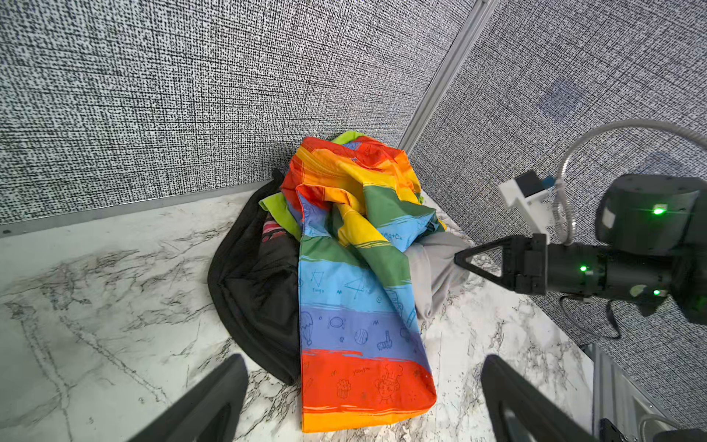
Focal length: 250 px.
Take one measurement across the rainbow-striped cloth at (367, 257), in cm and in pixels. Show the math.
Actual span ~ 50.8 cm
Endpoints: (356, 132), (382, 424)
Span in the image = sqrt((382 - 356)**2 + (424 - 132)**2) = 293 px
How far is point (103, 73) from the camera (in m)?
0.29
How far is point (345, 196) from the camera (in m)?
0.36
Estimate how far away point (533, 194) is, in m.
0.31
